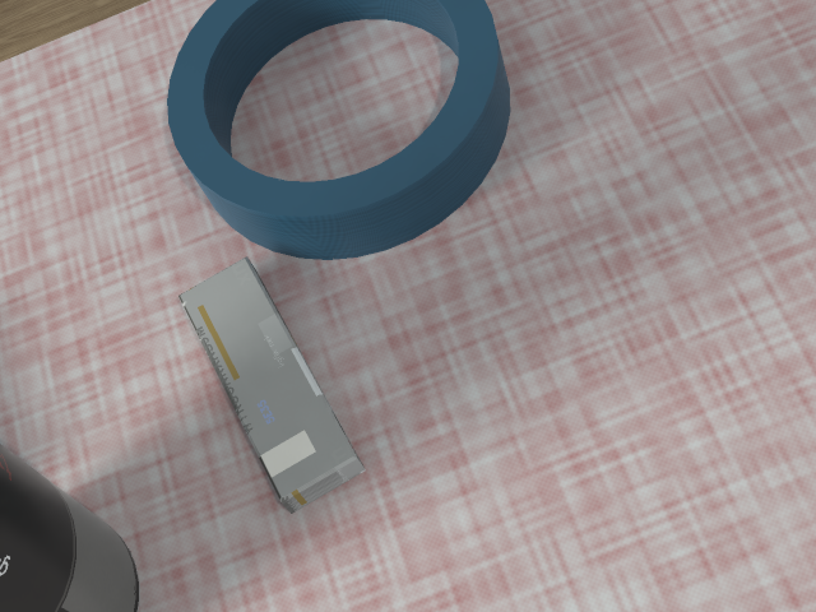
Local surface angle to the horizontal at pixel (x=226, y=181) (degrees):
0
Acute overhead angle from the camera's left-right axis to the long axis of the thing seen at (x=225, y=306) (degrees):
62
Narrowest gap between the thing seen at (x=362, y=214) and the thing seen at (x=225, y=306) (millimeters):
8
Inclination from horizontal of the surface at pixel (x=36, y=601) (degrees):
90
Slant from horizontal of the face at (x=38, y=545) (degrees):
90
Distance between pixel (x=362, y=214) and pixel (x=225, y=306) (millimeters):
46
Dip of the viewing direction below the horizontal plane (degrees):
60
